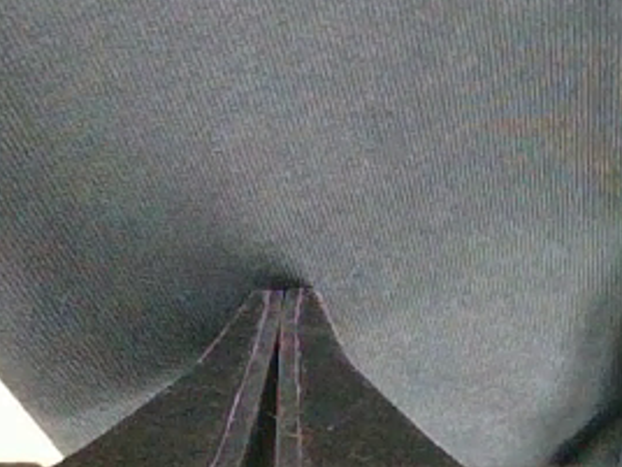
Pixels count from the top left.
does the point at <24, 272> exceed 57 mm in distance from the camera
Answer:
yep
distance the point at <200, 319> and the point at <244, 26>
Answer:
50 mm
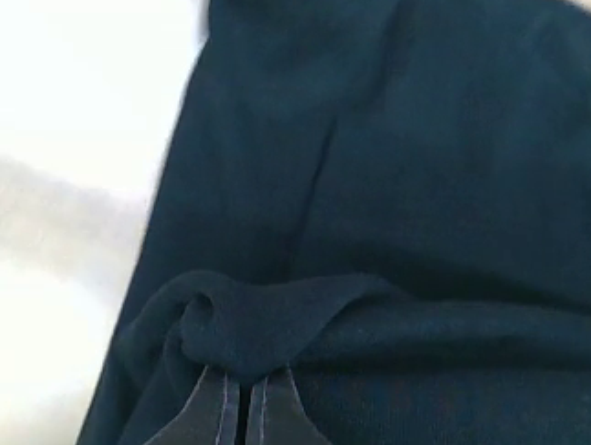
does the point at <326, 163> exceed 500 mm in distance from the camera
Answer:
nope
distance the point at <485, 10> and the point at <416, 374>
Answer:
123 mm
